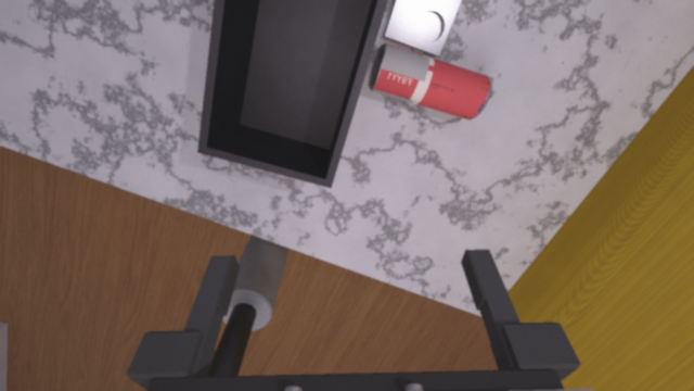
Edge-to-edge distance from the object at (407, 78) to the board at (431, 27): 0.008 m
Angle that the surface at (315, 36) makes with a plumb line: 90°
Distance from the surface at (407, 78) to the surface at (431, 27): 0.080 m
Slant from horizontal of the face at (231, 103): 90°
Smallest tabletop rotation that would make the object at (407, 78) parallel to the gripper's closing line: 17°
